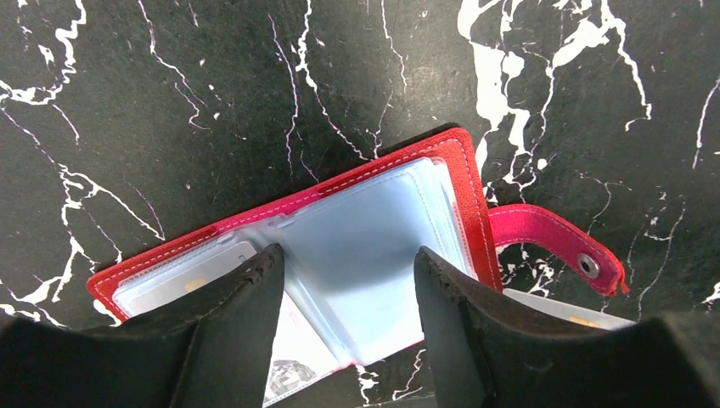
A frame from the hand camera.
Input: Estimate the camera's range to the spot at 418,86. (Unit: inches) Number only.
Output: 4.9
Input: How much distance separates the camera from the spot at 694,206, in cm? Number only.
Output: 16.8
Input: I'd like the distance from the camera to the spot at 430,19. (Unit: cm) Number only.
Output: 11.3
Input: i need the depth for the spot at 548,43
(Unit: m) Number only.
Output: 0.121
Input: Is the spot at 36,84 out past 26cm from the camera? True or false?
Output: false
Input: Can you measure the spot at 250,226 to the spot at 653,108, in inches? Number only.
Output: 6.3
